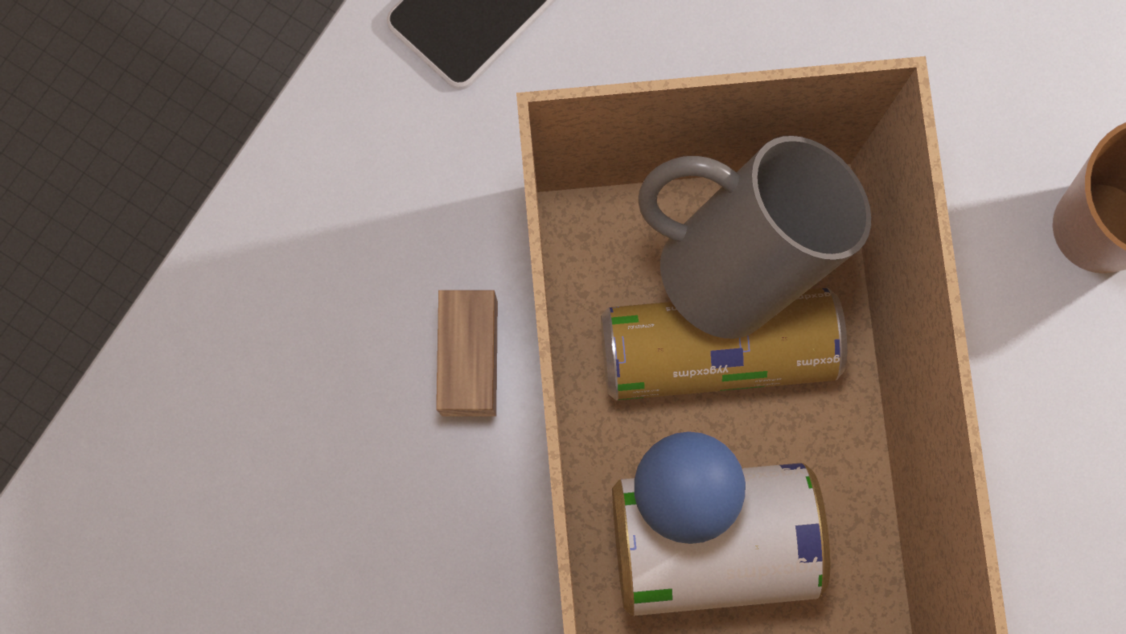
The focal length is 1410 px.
The scene depth at the block located at (x=466, y=353) is 797 mm.
The nearer to the camera, of pixel (x=1119, y=485) and the mug located at (x=740, y=241), is the mug located at (x=740, y=241).
Taking depth into account, the ball located at (x=689, y=487) and the mug located at (x=740, y=241) are 124 mm apart.
The estimated depth of pixel (x=575, y=533) from the camera is 811 mm.
In camera coordinates, the ball located at (x=689, y=487) has a depth of 690 mm.
From the camera's viewpoint, the closer of pixel (x=957, y=363) and pixel (x=737, y=164) is pixel (x=957, y=363).
The distance between the lens and the can located at (x=711, y=363) is 777 mm.
Along the camera's viewing axis, pixel (x=759, y=317) is 740 mm out.
